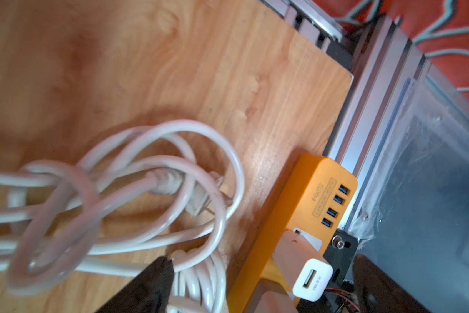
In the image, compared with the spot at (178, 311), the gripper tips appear higher.
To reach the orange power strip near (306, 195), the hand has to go right.
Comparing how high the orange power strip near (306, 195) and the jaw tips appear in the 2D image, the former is higher.
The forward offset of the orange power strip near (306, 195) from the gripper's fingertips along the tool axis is 6.2 cm.
